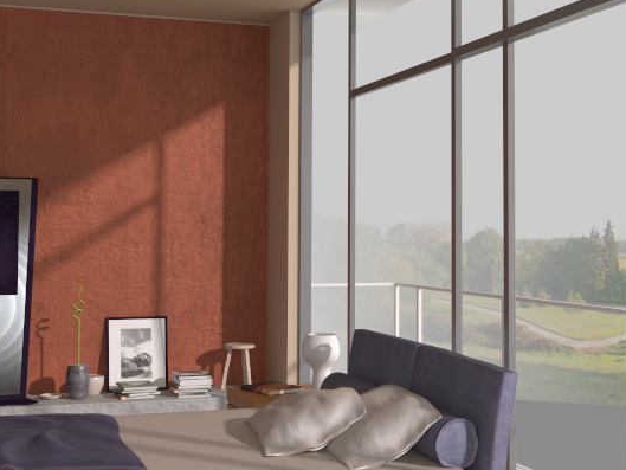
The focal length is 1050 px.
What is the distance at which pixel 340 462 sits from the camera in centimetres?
416

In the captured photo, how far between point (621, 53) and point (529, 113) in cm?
245

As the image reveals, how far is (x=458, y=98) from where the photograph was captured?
211 inches

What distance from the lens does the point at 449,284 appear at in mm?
24795

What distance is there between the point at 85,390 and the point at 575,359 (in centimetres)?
1781

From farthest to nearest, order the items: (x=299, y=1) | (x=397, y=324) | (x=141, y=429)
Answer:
1. (x=397, y=324)
2. (x=299, y=1)
3. (x=141, y=429)

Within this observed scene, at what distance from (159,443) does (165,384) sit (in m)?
3.61

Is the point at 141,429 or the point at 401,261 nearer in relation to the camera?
the point at 141,429

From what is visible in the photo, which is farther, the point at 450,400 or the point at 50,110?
the point at 50,110

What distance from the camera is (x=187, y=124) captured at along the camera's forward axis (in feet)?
27.1

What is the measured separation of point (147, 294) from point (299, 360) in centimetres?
130

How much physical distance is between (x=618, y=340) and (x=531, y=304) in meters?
2.06

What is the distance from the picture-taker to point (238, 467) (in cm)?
409

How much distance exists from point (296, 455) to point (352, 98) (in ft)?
10.7

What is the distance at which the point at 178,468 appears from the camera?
4069 millimetres

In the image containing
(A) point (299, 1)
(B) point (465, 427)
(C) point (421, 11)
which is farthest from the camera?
(C) point (421, 11)

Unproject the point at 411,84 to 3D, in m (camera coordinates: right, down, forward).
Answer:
(2.37, -3.63, 25.14)

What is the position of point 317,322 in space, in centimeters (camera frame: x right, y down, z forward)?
(12, 215, 2605)

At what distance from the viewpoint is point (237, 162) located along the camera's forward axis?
839 centimetres

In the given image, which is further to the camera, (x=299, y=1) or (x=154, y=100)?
(x=154, y=100)

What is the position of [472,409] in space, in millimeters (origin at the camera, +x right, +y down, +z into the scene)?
(634, 688, 4182)

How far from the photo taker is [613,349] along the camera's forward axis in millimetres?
23388

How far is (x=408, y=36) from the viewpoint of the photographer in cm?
2516
